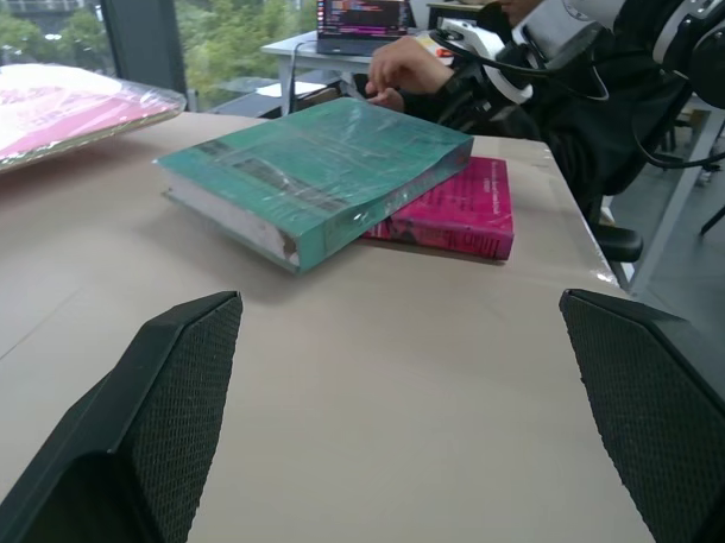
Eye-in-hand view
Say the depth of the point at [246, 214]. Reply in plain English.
Looking through the camera, the point at [246, 214] is about 32.4 cm away.

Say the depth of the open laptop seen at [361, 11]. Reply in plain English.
Looking through the camera, the open laptop seen at [361, 11] is about 98.6 cm away.

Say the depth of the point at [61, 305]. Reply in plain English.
Looking through the camera, the point at [61, 305] is about 29.8 cm away.

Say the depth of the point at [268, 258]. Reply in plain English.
Looking through the camera, the point at [268, 258] is about 33.3 cm away.

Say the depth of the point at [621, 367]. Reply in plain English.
Looking through the camera, the point at [621, 367] is about 8.0 cm away.

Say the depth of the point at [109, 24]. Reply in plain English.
Looking through the camera, the point at [109, 24] is about 96.3 cm away.

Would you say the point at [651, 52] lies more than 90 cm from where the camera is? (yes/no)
No.

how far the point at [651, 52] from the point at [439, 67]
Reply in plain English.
A string stretched from the point at [651, 52] to the point at [439, 67] would measure 20.5 cm.

